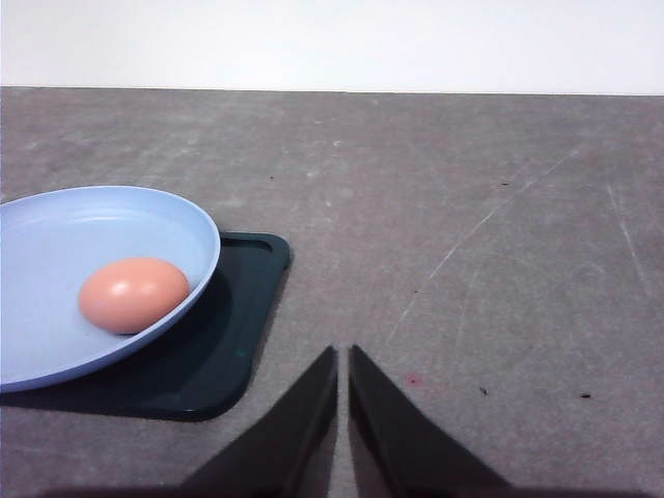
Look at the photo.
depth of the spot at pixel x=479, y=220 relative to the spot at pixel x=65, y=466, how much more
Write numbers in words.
one hundred seventy-five millimetres
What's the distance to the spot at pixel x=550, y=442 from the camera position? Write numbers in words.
two hundred twenty-seven millimetres
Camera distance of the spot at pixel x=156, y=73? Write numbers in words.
seven hundred ten millimetres
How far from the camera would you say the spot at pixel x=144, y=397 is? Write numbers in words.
two hundred forty-four millimetres
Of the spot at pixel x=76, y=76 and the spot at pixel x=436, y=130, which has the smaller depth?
the spot at pixel x=436, y=130
